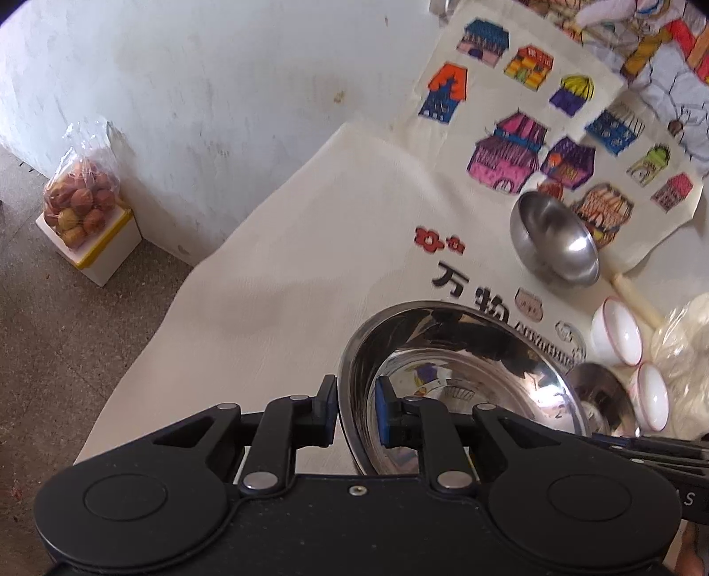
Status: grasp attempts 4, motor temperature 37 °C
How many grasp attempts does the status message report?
4 attempts
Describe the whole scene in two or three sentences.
A black gripper is at the edge of a large shiny metal bowl on a cream-colored surface, with other metal and white bowls nearby. Colorful drawings of houses decorate the upper right, and a pale wall runs along the top left. On the gray floor to the left, a clear bag of reddish, round produce sits on a white and yellow box.
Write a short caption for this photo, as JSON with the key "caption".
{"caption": "A black gripper reaches over a shiny metal bowl on a pale surface decorated with colorful house drawings"}
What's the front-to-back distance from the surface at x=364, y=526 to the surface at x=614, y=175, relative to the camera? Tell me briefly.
by 23.5 cm
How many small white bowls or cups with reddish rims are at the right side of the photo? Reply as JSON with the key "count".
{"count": 2}
